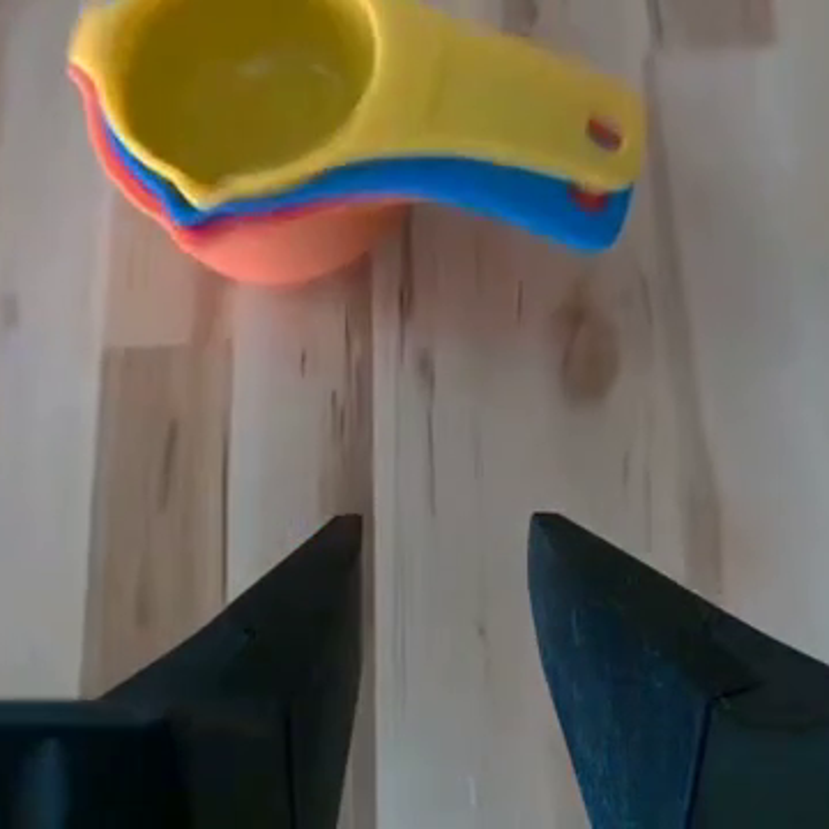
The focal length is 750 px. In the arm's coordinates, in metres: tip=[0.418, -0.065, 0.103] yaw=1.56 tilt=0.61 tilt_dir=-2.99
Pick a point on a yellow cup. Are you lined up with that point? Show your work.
Yellow cup: pixel (261, 90)
Going straight down, the gripper lands at: (468, 583)
Offset right in the image ≈ -0.052 m
Offset up in the image ≈ 0.130 m
Image right, in the arm's axes = (cos(yaw), sin(yaw)) = (cos(1.56), sin(1.56)) = (0.011, 1.000)
Image up, in the arm's axes = (-sin(yaw), cos(yaw)) = (-1.000, 0.011)
Move = offset right × image right + offset up × image up = -0.052 × (0.011, 1.000) + 0.130 × (-1.000, 0.011) = (-0.131, -0.051) m
New position = tip + move = (0.418, -0.065) + (-0.131, -0.051) = (0.287, -0.116) m
Length of the move = √((-0.131)² + (-0.051)²) = 0.141 m
Lined up (within 0.02 m)? 0.141 ≥ 0.02, so no
